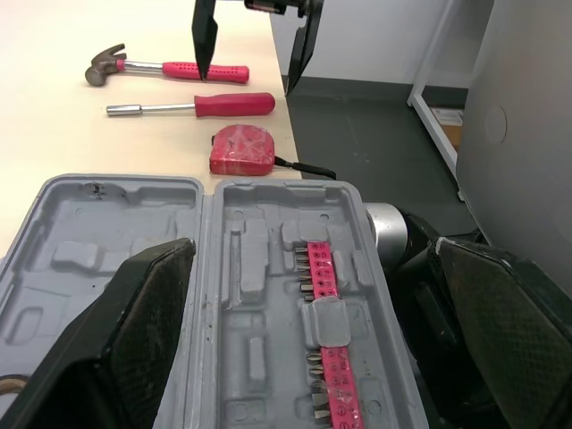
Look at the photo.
**Question:** Where along the depth axis is pixel [222, 123], counting from the camera?
Options: 154.4 centimeters | 76.1 centimeters | 37.5 centimeters | 18.5 centimeters
**Answer:** 37.5 centimeters

**Question:** Where along the depth axis is pixel [53, 315], counting from the camera?
Options: 21.4 centimeters | 13.8 centimeters
**Answer:** 21.4 centimeters

**Question:** Where along the depth axis is pixel [346, 349], counting from the camera?
Options: 13.1 centimeters | 21.0 centimeters | 8.2 centimeters
**Answer:** 21.0 centimeters

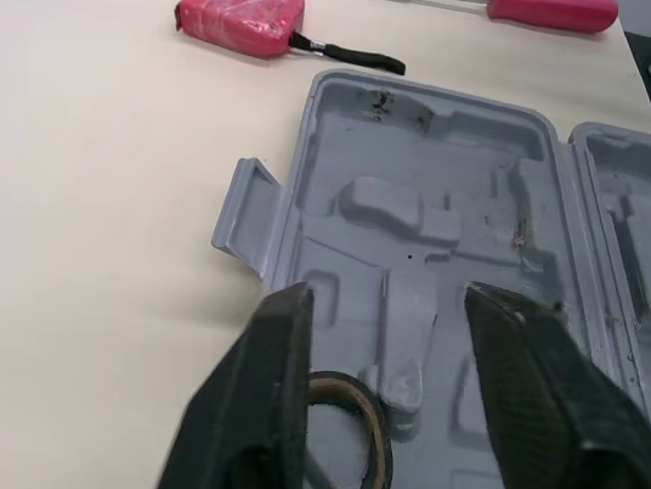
**Question:** Where along the depth axis is pixel [98, 307], counting from the camera?
Options: 8.2 centimeters | 18.0 centimeters | 3.8 centimeters | 39.5 centimeters
**Answer:** 18.0 centimeters

**Question:** Where along the depth axis is pixel [202, 411], counting from the camera?
Options: 4.4 centimeters | 13.2 centimeters | 6.3 centimeters | 9.1 centimeters
**Answer:** 6.3 centimeters

**Question:** Where along the depth axis is pixel [470, 232], counting from the camera?
Options: 14.2 centimeters | 20.3 centimeters
**Answer:** 20.3 centimeters

